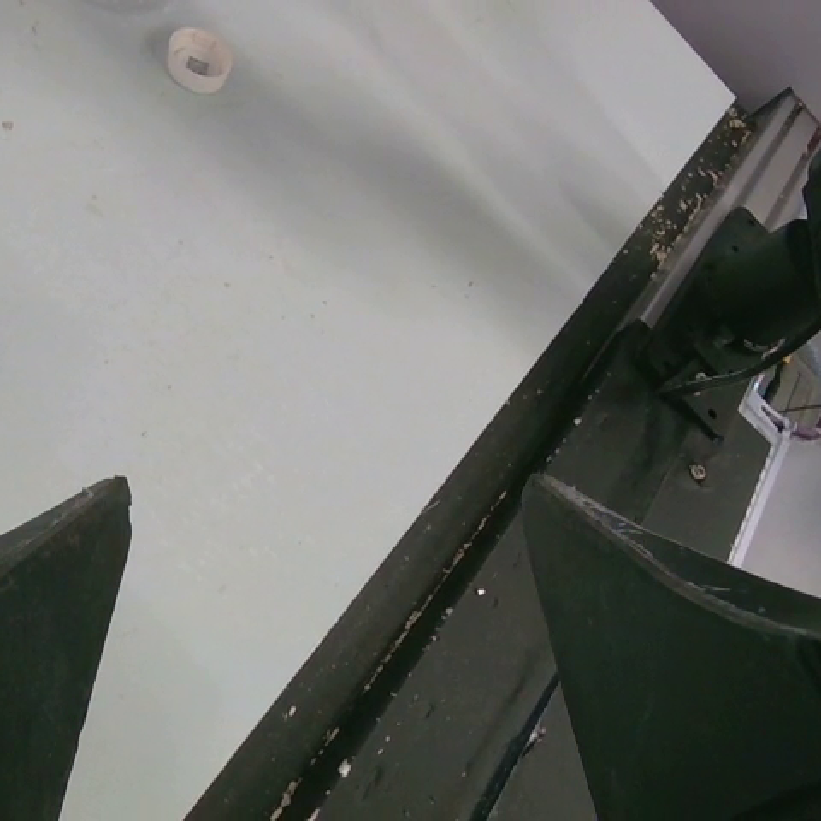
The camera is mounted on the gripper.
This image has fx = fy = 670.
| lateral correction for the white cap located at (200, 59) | Left. |
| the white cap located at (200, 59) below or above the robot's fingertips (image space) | Above. |
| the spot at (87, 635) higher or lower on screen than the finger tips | Lower. |
